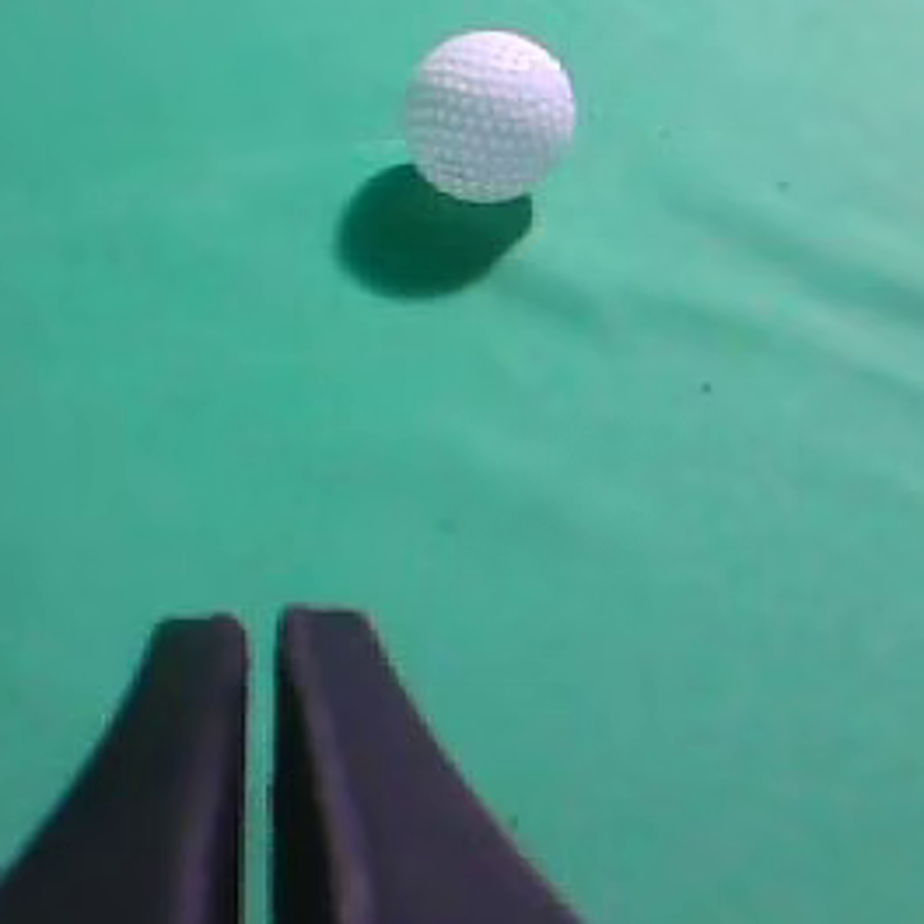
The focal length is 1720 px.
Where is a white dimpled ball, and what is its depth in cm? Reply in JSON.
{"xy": [491, 96], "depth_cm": 38.1}
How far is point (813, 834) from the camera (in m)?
0.288
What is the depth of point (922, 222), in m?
0.404
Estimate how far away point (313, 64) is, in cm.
45.3
